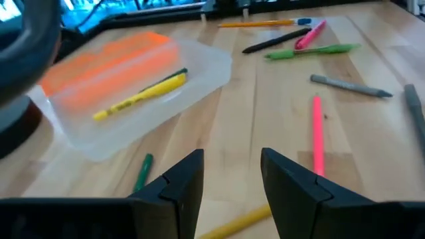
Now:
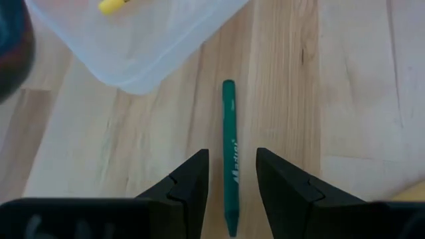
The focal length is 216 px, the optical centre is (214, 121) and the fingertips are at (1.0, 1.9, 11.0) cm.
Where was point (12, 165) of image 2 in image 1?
out of view
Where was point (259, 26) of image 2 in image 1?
[179, 126]
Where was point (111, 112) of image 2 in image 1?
[77, 173]
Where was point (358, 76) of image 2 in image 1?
[228, 153]
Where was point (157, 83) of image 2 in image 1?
[109, 157]
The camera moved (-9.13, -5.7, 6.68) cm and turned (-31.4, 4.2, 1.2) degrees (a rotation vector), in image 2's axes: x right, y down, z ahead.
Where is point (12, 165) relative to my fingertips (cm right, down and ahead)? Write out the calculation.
Match in image 1: out of view, so can't triangulate
Estimated depth ~ 13.6 cm
Right of the camera = (x - centre x) * depth / focal length = (12 - 214) * 13.6 / 216 = -12.7 cm
Down from the camera = (y - centre y) * depth / focal length = (165 - 121) * 13.6 / 216 = 2.8 cm
From the fingertips = (right, down, depth) - fingertips = (-12.7, 2.8, 13.6) - (1.0, 1.9, 11.0) = (-13.7, 0.9, 2.6) cm
Between the fingers? no
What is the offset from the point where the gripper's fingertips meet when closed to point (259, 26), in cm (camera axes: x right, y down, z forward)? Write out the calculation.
Match in image 1: (179, 126)
Lens distortion: small
With the camera's turn undone = (179, 126) rotated by (31.4, -4.2, -1.2) degrees = (154, -4)
Parallax in x = 154 - 259 = -105 px
Pixels from centre = 154 - 214 = -60 px
Depth = (focal length * move right - pixels from centre * move ahead) / parallax = (216 * (-9.13) - (-60) * 6.68) / (-105) = (-1972.08 - (-400.8)) / (-105) = -1571.28 / (-105) = 15.0 cm
Right of the camera = (x - centre x) * depth / focal length = (259 - 214) * 15.0 / 216 = 3.1 cm
Down from the camera = (y - centre y) * depth / focal length = (26 - 121) * 15.0 / 216 = -6.6 cm
From the fingertips = (right, down, depth) - fingertips = (3.1, -6.6, 15.0) - (1.0, 1.9, 11.0) = (2.1, -8.5, 4.0) cm
Between the fingers? no
